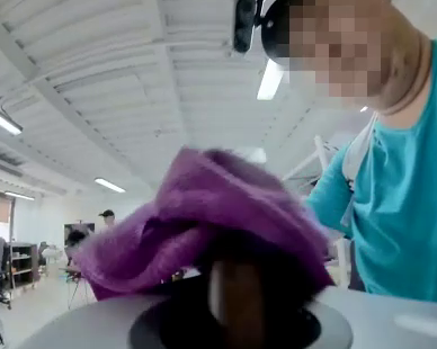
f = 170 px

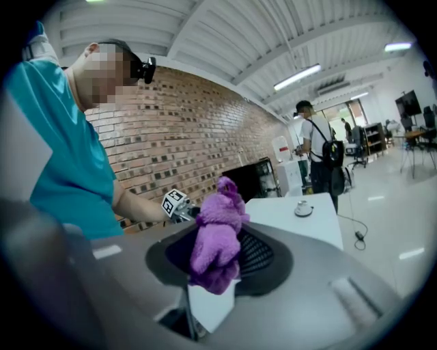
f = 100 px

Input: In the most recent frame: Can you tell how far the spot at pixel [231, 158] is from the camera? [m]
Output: ~1.28 meters
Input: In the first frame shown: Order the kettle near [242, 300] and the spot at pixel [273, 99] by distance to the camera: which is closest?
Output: The kettle near [242, 300]
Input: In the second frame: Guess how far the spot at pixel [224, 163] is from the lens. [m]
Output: ~1.18 meters
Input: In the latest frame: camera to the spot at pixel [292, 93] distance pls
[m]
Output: ~2.68 meters
